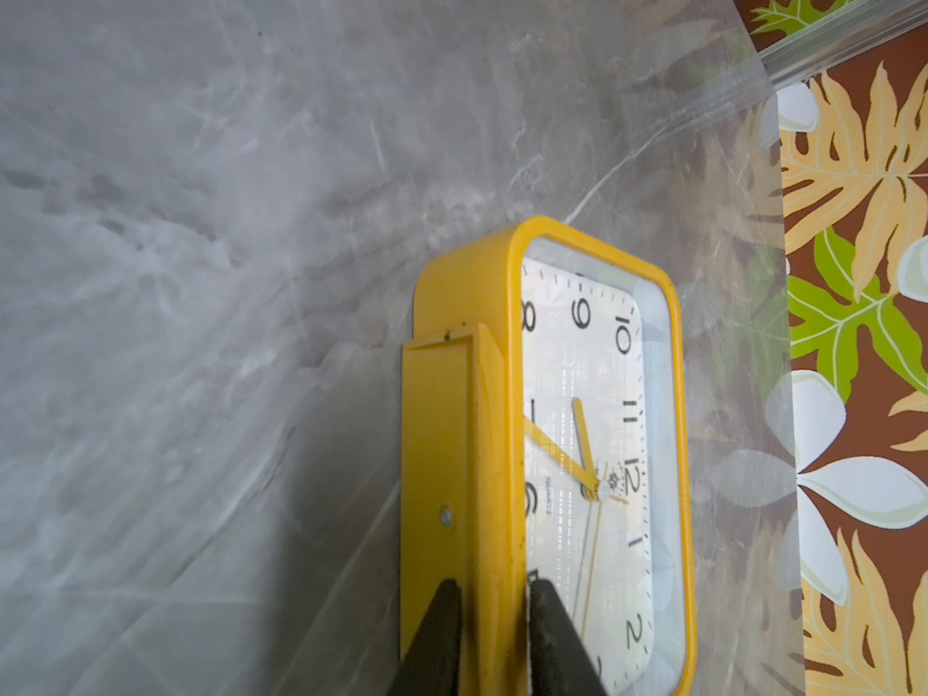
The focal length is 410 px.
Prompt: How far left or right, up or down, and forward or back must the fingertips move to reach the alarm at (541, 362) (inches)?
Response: right by 0.5 inches, up by 1.4 inches and forward by 1.8 inches

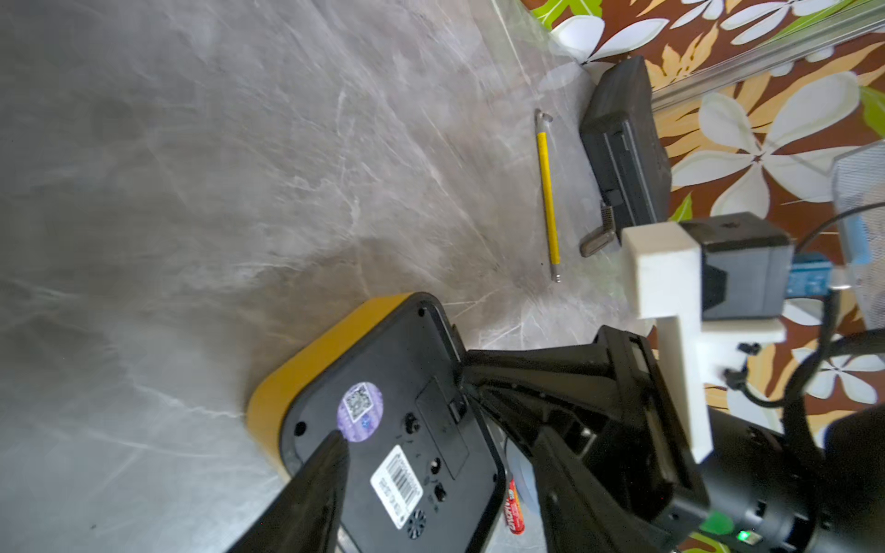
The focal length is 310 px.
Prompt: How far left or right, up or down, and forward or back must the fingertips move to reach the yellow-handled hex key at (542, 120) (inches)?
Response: right by 4.6 inches, up by 2.9 inches and forward by 12.9 inches

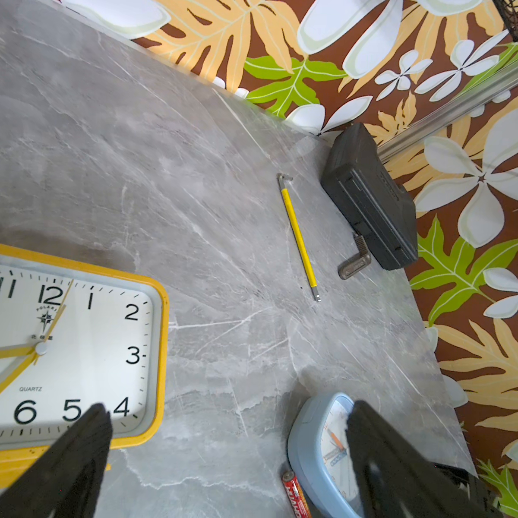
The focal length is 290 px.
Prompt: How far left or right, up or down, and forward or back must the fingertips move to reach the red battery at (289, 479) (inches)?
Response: right by 2.2 inches, down by 8.1 inches and forward by 3.6 inches

